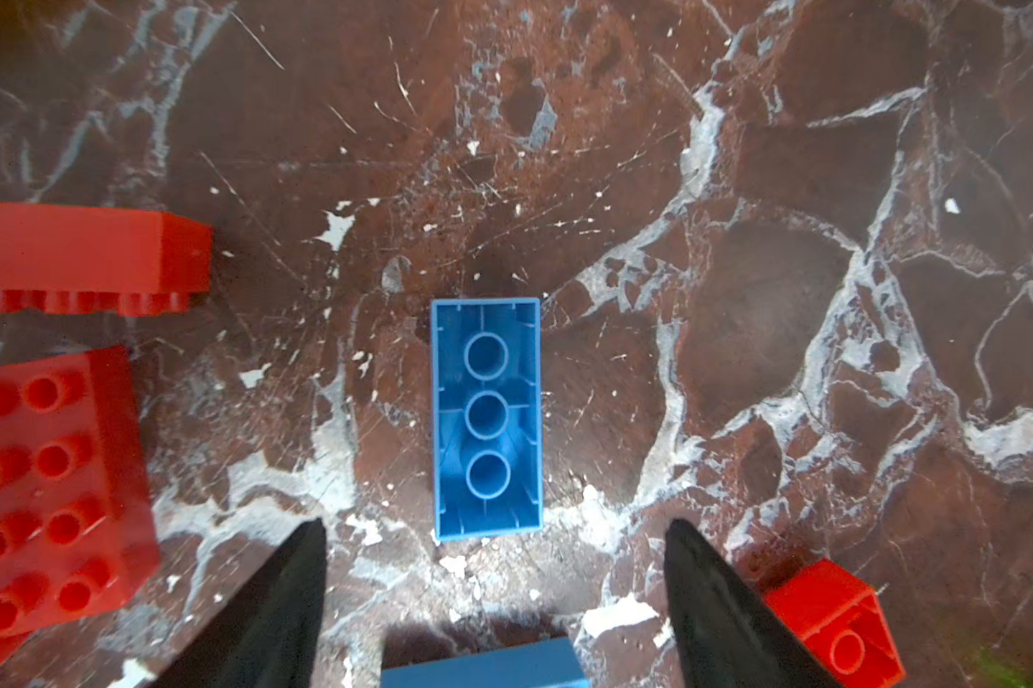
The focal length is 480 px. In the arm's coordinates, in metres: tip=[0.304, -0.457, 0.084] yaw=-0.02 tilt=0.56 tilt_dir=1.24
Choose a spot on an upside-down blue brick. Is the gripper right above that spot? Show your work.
Upside-down blue brick: at (487, 417)
Where the gripper would land: (463, 468)
Offset right in the picture ≈ 0.008 m
Offset up in the picture ≈ 0.014 m
Picture right, in the arm's axes = (cos(yaw), sin(yaw)) = (cos(-0.02), sin(-0.02)) = (1.000, -0.020)
Picture up, in the arm's axes = (-sin(yaw), cos(yaw)) = (0.020, 1.000)
Move = offset right × picture right + offset up × picture up = 0.008 × (1.000, -0.020) + 0.014 × (0.020, 1.000) = (0.008, 0.014) m
New position = tip + move = (0.304, -0.457) + (0.008, 0.014) = (0.312, -0.443) m
Distance to move = √(0.008² + 0.014²) = 0.016 m
Lined up (within 0.02 m)? 0.016 < 0.02, so yes
